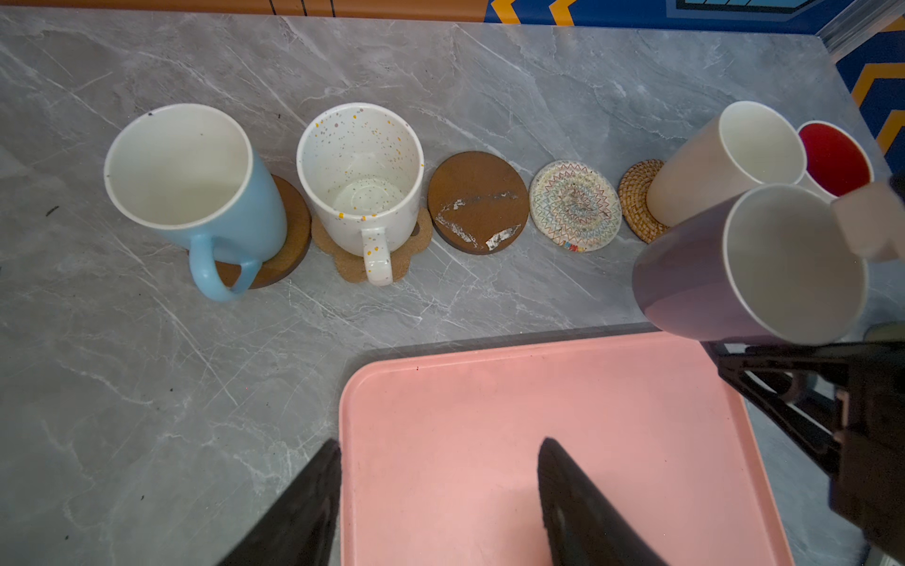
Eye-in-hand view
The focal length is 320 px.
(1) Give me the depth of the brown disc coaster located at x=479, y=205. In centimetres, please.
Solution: 33.2 cm.
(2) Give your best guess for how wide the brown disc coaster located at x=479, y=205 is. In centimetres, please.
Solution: 10.8 cm.
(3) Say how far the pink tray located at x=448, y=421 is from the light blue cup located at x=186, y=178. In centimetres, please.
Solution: 28.0 cm.
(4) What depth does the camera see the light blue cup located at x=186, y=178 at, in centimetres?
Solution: 24.5 cm.
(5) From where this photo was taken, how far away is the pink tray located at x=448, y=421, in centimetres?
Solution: 28.1 cm.
